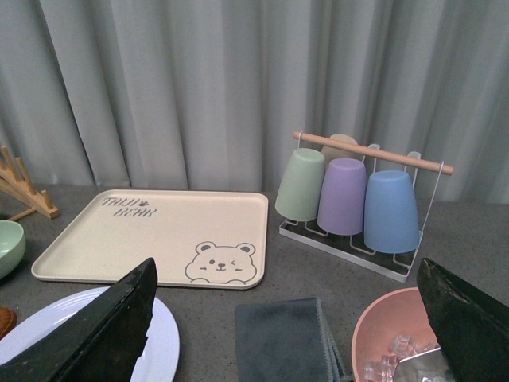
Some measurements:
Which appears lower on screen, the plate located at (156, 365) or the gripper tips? the plate located at (156, 365)
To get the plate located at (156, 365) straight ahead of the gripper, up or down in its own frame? down
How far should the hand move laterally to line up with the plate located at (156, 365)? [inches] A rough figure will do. 5 inches to the left
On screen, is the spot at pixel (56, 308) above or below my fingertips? below
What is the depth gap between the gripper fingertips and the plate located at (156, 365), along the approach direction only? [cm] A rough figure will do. 14 centimeters
